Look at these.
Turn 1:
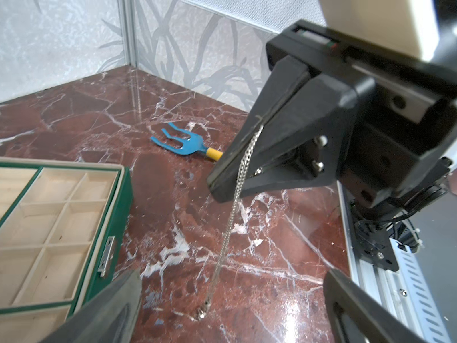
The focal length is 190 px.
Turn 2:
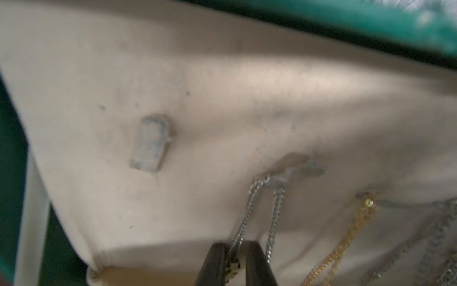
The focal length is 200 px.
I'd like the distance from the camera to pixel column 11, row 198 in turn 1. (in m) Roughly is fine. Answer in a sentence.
I'd estimate 0.21 m.
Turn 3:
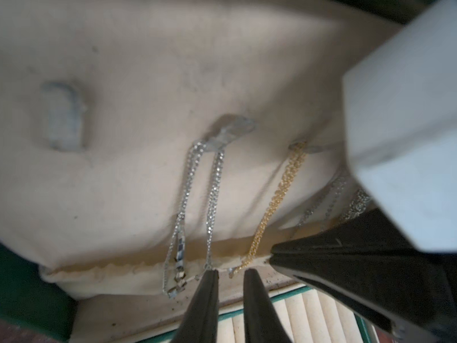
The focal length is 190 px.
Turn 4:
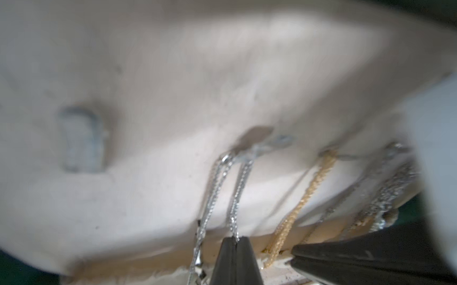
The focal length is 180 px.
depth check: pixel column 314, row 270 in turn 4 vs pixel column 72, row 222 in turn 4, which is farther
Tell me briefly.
Farther: pixel column 314, row 270 in turn 4
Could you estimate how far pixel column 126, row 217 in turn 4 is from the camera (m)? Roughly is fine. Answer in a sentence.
Its depth is about 0.07 m.
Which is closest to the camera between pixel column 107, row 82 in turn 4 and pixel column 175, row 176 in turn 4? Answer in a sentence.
Pixel column 107, row 82 in turn 4 sits closer.
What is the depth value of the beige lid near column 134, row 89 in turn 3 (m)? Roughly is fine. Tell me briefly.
Maybe 0.05 m.
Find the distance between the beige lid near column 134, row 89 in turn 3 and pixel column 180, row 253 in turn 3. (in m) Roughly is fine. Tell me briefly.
Straight line: 0.08 m.
